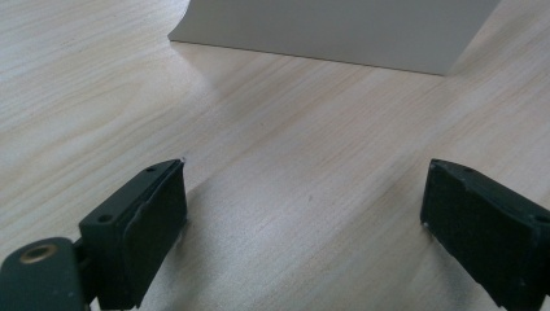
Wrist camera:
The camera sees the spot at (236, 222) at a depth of 103mm.
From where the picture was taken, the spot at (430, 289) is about 92mm away.
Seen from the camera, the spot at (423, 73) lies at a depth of 138mm.
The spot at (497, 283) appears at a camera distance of 63mm.
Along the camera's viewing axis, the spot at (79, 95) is 131mm out.
